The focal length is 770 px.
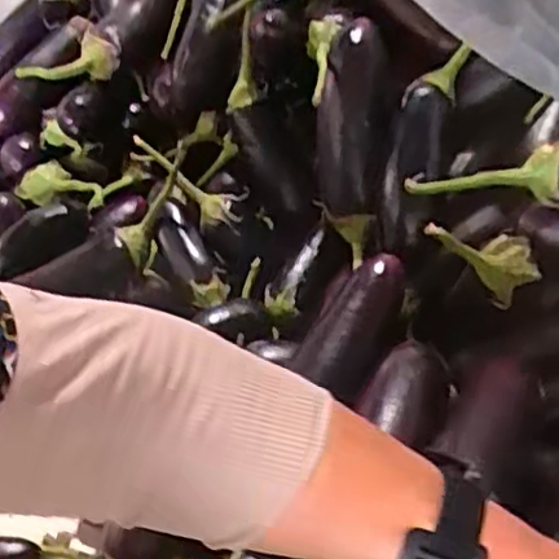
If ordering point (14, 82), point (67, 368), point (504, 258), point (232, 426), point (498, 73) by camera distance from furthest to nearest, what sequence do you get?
point (14, 82) > point (498, 73) > point (504, 258) > point (232, 426) > point (67, 368)

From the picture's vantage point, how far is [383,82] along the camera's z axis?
27.80 inches

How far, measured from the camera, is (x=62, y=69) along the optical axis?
2.841 ft

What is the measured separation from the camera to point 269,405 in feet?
0.991

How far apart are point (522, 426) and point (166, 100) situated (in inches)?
20.66

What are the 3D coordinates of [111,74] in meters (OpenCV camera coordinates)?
(-0.194, -0.234, 0.906)

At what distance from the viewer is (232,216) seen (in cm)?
74.7

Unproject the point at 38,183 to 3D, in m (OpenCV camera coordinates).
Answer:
(-0.262, -0.104, 0.836)

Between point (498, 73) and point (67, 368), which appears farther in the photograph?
point (498, 73)

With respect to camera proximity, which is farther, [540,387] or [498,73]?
[498,73]

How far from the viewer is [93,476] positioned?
27.5 cm

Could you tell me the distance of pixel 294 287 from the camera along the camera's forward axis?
72.5cm

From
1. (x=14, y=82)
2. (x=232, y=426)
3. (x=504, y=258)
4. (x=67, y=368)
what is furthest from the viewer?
(x=14, y=82)

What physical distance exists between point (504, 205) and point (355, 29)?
203 mm

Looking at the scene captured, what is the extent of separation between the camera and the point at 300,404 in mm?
310

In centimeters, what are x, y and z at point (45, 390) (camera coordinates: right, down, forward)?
(-7.9, 3.7, 25.5)

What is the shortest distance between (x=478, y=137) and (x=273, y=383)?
50.3 centimetres

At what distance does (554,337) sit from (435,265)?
0.363ft

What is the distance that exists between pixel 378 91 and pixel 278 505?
1.614 ft

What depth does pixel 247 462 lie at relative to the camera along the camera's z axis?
294 mm

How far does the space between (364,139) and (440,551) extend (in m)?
0.492

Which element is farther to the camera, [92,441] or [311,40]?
[311,40]

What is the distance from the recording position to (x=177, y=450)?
28.4 cm
